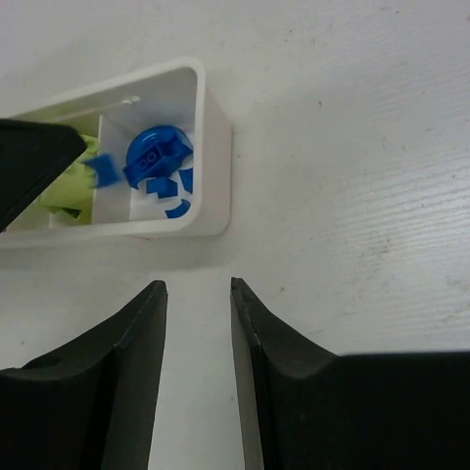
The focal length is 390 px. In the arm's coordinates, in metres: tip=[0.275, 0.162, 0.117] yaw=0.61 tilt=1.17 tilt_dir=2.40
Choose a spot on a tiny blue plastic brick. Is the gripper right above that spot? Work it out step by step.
Tiny blue plastic brick: pixel (164, 186)
Going straight down, the gripper lands at: (278, 303)
Gap right in the image ≈ -0.067 m
Gap up in the image ≈ 0.080 m
Image right, in the arm's axes = (cos(yaw), sin(yaw)) = (cos(0.61), sin(0.61)) = (0.820, 0.573)
Image up, in the arm's axes = (-sin(yaw), cos(yaw)) = (-0.573, 0.820)
Move = gap right × image right + gap up × image up = -0.067 × (0.820, 0.573) + 0.080 × (-0.573, 0.820) = (-0.101, 0.027) m
Target = tip + move = (0.275, 0.162) + (-0.101, 0.027) = (0.174, 0.189) m
Distance to move = √((-0.101)² + 0.027²) = 0.105 m
Lined up (within 0.02 m)? 0.105 ≥ 0.02, so no
